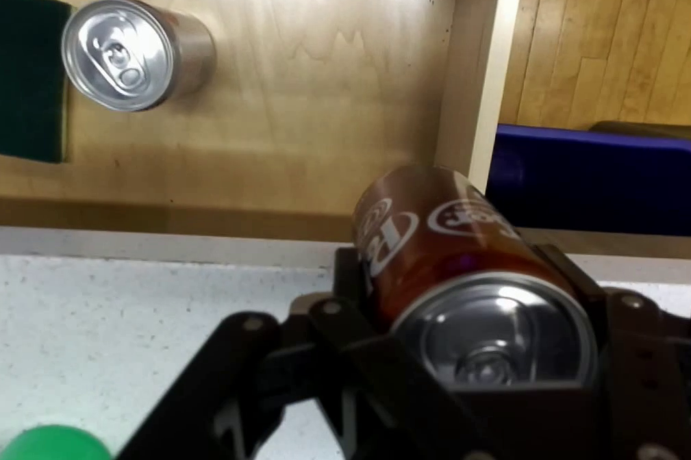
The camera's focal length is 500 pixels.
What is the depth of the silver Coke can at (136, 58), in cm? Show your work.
Physical size ≈ 5.5 cm
Endpoints: (121, 110), (152, 6)
Size in pixels = √((152 - 121)² + (110 - 6)²) = 109 px
Depth = focal length × physical size / size in pixels = 500 × 5.5 / 109 = 25.2 cm
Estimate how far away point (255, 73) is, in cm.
36.5
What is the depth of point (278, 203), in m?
0.40
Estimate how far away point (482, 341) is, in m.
0.12
